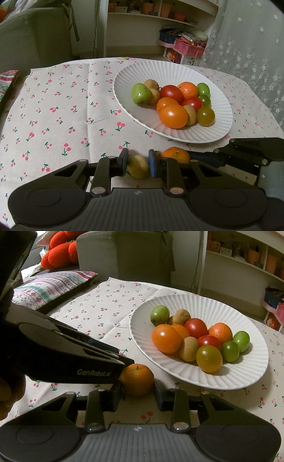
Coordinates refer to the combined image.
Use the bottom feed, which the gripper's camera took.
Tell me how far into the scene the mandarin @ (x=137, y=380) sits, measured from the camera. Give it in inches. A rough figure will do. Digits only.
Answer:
5
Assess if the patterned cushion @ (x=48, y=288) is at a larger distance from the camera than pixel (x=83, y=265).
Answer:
no
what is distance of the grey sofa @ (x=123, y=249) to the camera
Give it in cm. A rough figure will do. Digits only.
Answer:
40
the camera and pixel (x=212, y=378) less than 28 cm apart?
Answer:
yes
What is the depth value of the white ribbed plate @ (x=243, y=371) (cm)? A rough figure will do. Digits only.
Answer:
14
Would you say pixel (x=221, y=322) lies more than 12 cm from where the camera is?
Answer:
yes
